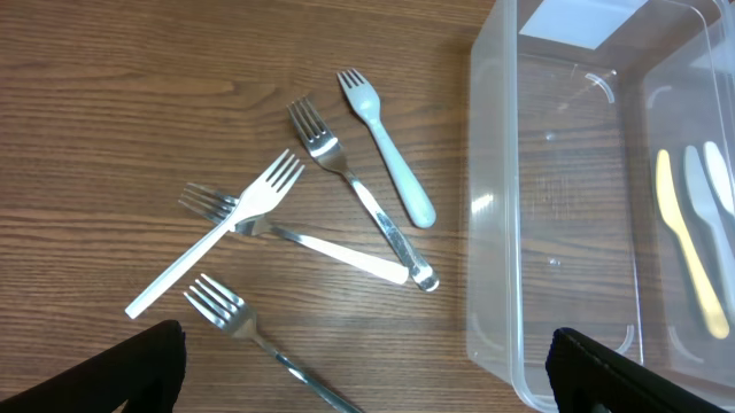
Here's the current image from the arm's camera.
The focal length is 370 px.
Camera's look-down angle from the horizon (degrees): 74
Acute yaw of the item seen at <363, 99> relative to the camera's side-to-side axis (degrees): 62
